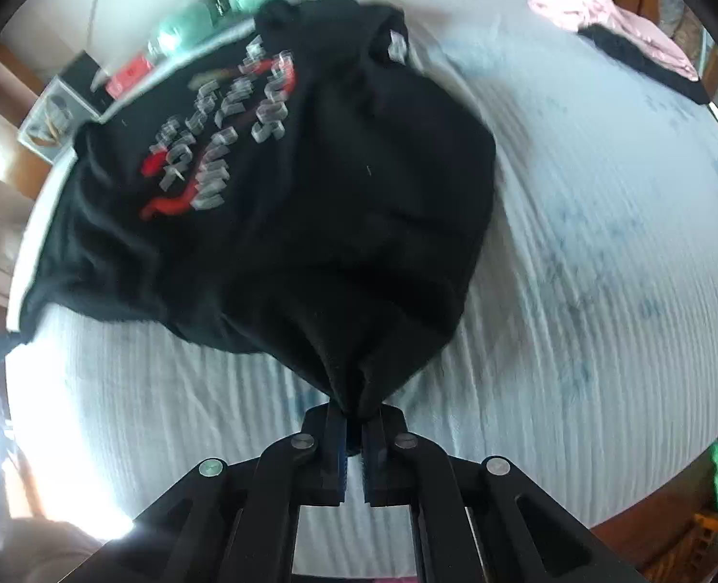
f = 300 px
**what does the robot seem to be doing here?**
folding or moving a garment

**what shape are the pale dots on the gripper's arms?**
they're small and round.

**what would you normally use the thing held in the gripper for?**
it's a piece of clothing, so it's for wearing.

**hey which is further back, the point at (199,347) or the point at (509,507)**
The point at (199,347).

